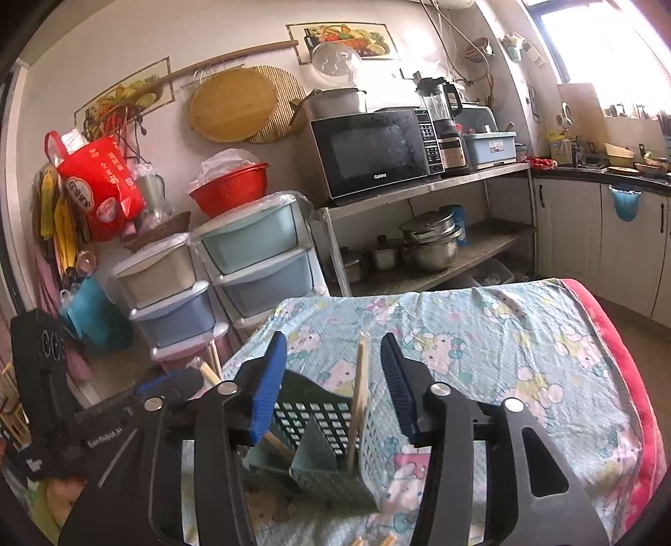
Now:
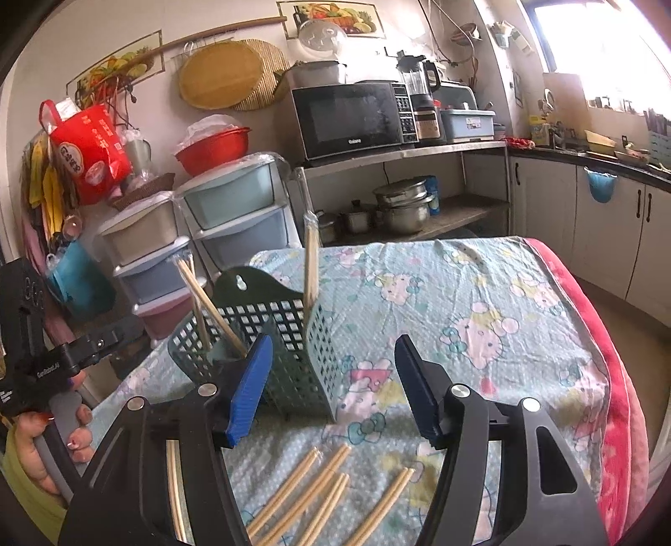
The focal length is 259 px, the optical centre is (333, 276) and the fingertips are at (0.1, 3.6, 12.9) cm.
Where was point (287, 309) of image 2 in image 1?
[330, 410]
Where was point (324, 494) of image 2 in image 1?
out of view
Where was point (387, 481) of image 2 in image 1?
out of view
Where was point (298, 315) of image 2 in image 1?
[342, 416]
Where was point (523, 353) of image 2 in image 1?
[567, 425]
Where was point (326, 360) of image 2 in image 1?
[369, 447]
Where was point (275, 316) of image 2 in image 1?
[316, 415]
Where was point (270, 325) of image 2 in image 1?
[311, 426]
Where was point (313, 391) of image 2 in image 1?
[356, 484]
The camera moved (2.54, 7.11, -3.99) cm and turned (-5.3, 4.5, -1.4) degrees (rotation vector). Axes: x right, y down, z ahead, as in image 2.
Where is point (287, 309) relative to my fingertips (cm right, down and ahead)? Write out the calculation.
Match in image 1: (330, 410)
Lens distortion: too large to triangulate
Depth by eye ≈ 27.3 cm
Right of the camera = (x - centre x) * depth / focal length = (287 - 333) * 27.3 / 259 = -4.8 cm
Down from the camera = (y - centre y) * depth / focal length = (309 - 276) * 27.3 / 259 = 3.5 cm
From the fingertips = (right, down, depth) - fingertips = (-4.8, 3.5, 27.3) - (0.1, 3.6, 12.9) = (-4.9, -0.1, 14.4) cm
Between the fingers? no
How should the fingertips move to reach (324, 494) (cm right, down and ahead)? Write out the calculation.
Match in image 1: out of view, so can't triangulate
Depth by eye ≈ 17.1 cm
Right of the camera ≈ -0.8 cm
Down from the camera ≈ 19.7 cm
From the fingertips = (right, down, depth) - fingertips = (-0.8, 19.7, 17.1) - (0.1, 3.6, 12.9) = (-0.9, 16.1, 4.2) cm
Between the fingers? no
